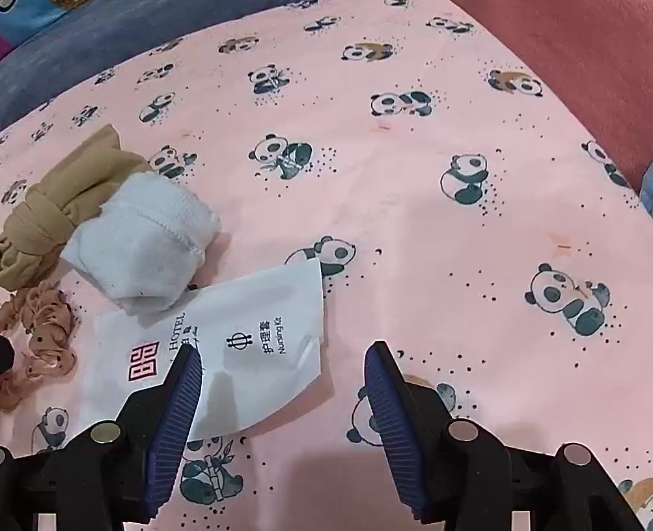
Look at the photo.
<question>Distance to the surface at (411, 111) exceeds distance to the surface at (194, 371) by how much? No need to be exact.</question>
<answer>My estimate is 0.10 meters.</answer>
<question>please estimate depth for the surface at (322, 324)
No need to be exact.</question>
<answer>The surface at (322, 324) sits about 0.14 meters away.</answer>
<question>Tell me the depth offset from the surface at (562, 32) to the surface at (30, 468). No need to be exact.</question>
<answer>Around -0.26 meters, I think.</answer>
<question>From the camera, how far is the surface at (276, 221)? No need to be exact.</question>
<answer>About 0.18 meters.</answer>
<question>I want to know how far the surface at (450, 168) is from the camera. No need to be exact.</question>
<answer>I'd say 0.18 meters.</answer>
